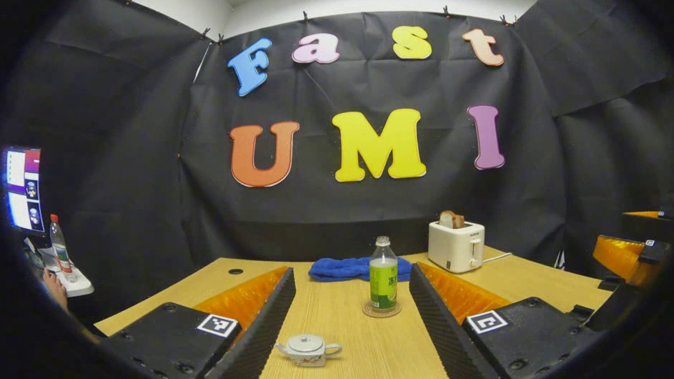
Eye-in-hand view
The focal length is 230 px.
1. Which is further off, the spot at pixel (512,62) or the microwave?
I don't see a microwave.
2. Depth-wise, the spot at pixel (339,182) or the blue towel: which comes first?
The blue towel
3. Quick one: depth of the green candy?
I can't answer that: there isn't a green candy in the photo.
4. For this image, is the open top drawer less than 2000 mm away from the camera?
I can't tell, because I don't see any open top drawer.
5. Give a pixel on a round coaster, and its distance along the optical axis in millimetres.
(381,313), 436 mm
